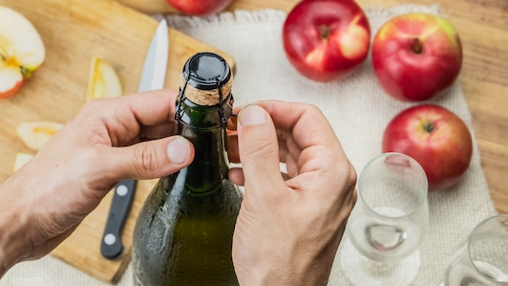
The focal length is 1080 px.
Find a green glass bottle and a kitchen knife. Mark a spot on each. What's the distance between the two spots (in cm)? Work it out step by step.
Green glass bottle: at (192, 242), depth ≈ 75.2 cm
Kitchen knife: at (130, 186), depth ≈ 88.3 cm
Difference across the image ≈ 6.7 cm
Depth difference = 88.3 − 75.2 = 13.1 cm
Distance = √(difference across the image² + depth difference²) = √(6.7² + 13.1²) = 14.7 cm
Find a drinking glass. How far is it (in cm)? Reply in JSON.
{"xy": [386, 225], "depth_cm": 86.3}
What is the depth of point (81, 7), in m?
0.958
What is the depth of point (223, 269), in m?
0.764
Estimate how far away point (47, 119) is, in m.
0.930
